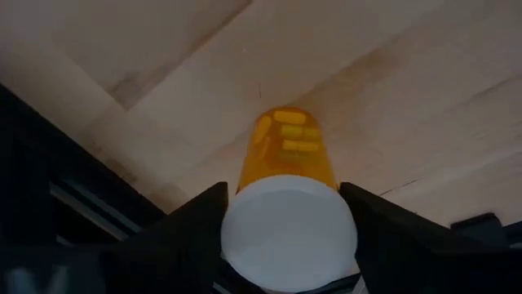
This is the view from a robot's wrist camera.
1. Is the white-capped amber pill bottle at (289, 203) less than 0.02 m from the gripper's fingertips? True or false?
False
